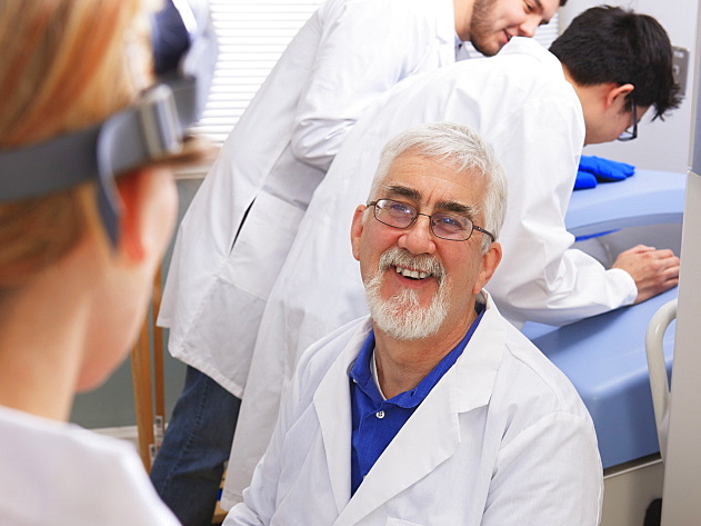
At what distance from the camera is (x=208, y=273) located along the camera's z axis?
7.80 ft

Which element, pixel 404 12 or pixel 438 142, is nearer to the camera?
pixel 438 142

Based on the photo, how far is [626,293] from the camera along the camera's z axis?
2154mm

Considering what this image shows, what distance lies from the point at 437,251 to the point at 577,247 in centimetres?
89

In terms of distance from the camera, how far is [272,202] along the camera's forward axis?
239 cm

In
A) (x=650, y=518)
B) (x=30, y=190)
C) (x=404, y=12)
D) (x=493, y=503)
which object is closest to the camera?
(x=30, y=190)

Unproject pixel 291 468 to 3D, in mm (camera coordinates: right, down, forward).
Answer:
(-93, 323, 1737)

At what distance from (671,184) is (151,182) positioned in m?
2.23

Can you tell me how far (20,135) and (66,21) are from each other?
0.06 m

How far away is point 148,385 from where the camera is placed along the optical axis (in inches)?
116

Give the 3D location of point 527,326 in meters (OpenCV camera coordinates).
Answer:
(0.35, 0.13, 2.20)

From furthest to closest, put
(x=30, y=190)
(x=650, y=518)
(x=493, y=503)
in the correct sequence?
1. (x=650, y=518)
2. (x=493, y=503)
3. (x=30, y=190)

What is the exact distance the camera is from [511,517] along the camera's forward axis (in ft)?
4.84

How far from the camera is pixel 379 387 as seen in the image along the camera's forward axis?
67.5 inches

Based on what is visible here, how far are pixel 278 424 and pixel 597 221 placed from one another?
957 millimetres

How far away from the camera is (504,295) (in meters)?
1.98

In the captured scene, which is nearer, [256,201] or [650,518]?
[650,518]

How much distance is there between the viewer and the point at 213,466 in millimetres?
2439

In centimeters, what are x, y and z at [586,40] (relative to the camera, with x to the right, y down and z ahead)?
(50, -47, 234)

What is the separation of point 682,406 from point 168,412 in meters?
2.21

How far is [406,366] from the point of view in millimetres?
1680

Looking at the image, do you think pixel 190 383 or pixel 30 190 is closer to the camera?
pixel 30 190

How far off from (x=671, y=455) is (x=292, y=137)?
1.03m
